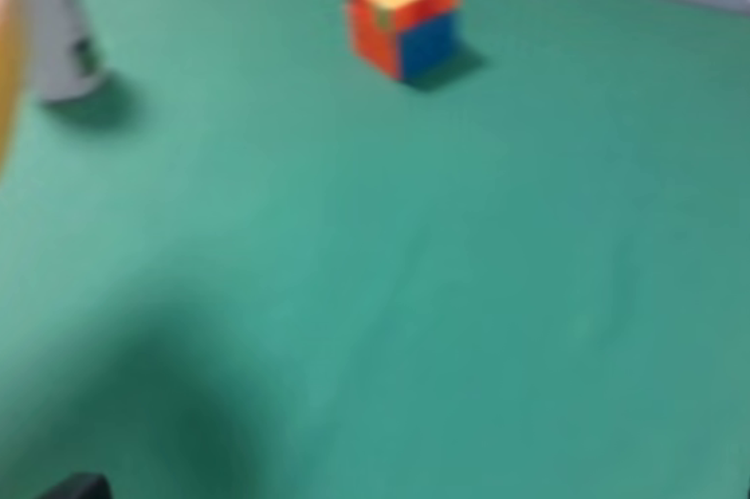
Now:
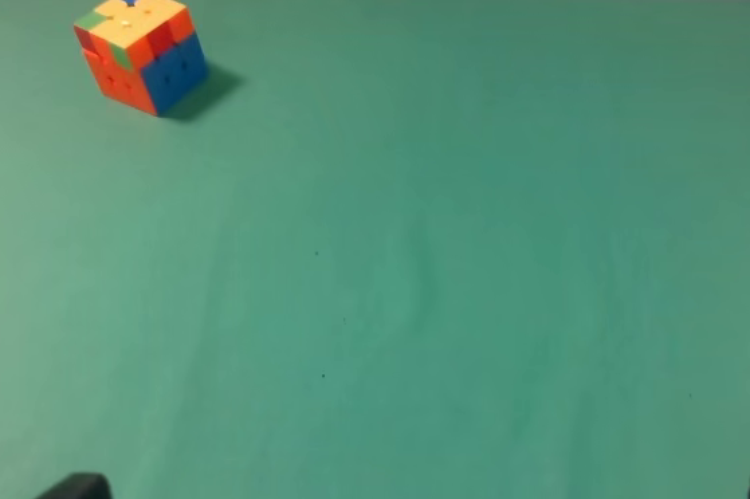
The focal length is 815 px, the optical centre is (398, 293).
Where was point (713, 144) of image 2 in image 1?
out of view
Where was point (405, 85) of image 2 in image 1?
[653, 97]
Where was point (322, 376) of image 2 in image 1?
[502, 368]
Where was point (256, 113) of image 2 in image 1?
[495, 96]
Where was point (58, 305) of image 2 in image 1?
[274, 238]
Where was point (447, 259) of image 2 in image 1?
[656, 284]
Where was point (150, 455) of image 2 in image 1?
[326, 398]
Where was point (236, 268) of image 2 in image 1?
[442, 243]
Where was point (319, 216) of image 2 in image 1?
[534, 211]
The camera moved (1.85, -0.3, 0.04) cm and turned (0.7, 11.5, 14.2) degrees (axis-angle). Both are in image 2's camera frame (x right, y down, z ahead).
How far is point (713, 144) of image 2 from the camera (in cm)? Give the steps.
Match in image 1: out of view, so can't triangulate
Depth ~ 55.7 cm
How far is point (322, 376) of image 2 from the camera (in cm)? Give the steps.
Match in image 1: (502, 368)
Lens distortion: small
Corrected for the turn = (502, 368) rotated by (-0.7, -11.5, -14.2) degrees = (356, 370)
Parallax in x = 356 - 322 = 34 px
Pixels from centre = 356 - 398 = -42 px
Depth = (focal length * move right - pixels from centre * move ahead) / parallax = (815 * 1.85 - (-42) * 0.04) / 34 = (1507.75 - (-1.68)) / 34 = 1509.43 / 34 = 44.4 cm
